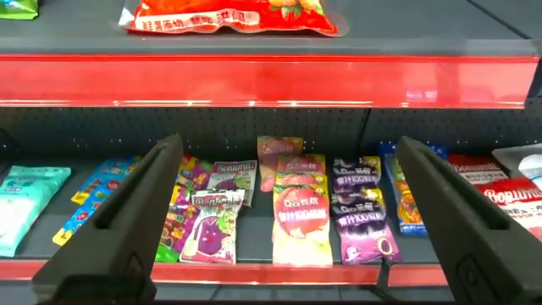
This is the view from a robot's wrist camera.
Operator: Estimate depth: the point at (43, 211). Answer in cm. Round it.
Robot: Somewhere near 58 cm.
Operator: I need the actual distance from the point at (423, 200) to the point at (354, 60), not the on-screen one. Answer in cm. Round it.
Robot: It comes to 14 cm.
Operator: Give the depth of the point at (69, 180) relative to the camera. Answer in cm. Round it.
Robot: It's about 63 cm away.
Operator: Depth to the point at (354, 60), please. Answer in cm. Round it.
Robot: The point at (354, 60) sits about 21 cm away.
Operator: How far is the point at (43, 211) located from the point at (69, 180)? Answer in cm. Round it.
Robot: Close to 8 cm.
